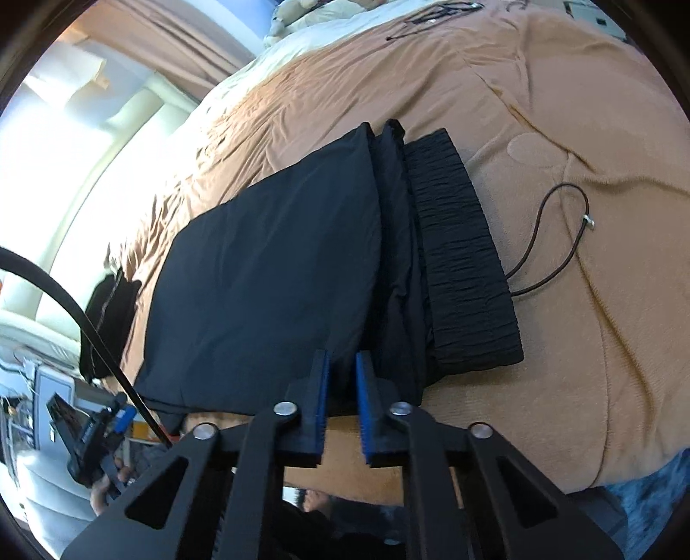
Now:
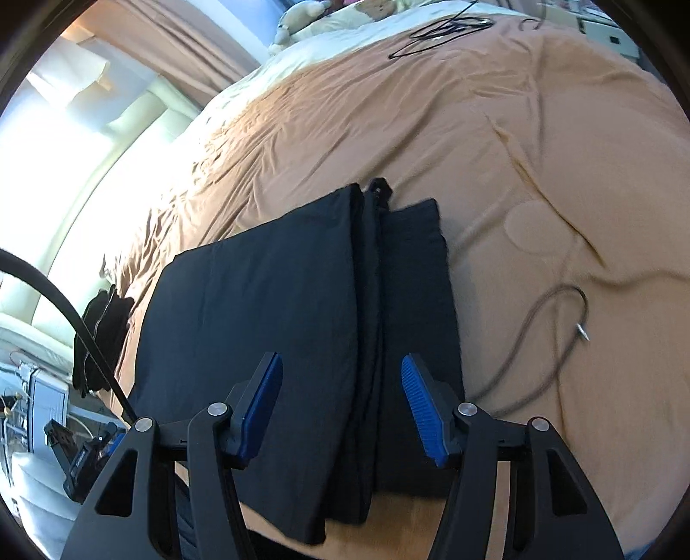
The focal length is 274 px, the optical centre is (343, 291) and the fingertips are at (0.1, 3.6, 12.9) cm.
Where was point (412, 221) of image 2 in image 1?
[427, 145]
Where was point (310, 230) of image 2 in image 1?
[328, 163]
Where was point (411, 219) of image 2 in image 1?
[426, 145]
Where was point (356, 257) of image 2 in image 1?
[378, 171]
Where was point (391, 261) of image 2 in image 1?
[414, 172]
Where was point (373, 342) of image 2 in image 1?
[406, 233]
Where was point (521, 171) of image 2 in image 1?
[516, 113]
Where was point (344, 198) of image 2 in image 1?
[361, 131]
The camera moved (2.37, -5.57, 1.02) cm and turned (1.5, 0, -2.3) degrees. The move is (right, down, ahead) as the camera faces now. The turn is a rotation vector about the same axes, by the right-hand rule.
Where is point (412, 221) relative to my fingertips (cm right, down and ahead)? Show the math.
Match in image 1: (427, 145)
Lens distortion: too large to triangulate
Depth ≈ 18.8 cm
Right of the camera ≈ 4.9 cm
Down from the camera ≈ -5.0 cm
From the fingertips = (right, down, depth) - fingertips = (4.9, -5.0, 18.8) - (0.1, 3.6, 12.9) = (4.8, -8.6, 5.9) cm
Would the fingertips close on that exact spot? no
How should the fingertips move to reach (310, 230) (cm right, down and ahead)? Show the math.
Match in image 1: (328, 163)
Lens distortion: too large to triangulate
Depth ≈ 22.6 cm
Right of the camera = (x - centre x) * depth / focal length = (310 - 343) * 22.6 / 274 = -2.7 cm
Down from the camera = (y - centre y) * depth / focal length = (230 - 291) * 22.6 / 274 = -5.0 cm
From the fingertips = (right, down, depth) - fingertips = (-2.7, -5.0, 22.6) - (0.1, 3.6, 12.9) = (-2.8, -8.6, 9.7) cm
Would the fingertips close on that exact spot? no
